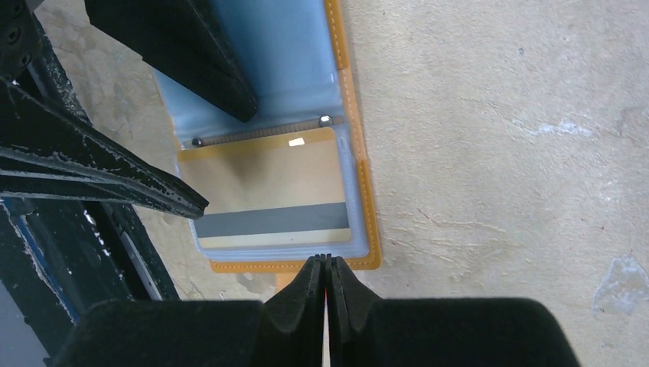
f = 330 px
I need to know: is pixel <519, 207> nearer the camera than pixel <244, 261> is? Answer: Yes
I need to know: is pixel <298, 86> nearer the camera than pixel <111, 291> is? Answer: Yes
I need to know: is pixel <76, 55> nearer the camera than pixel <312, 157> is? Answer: No
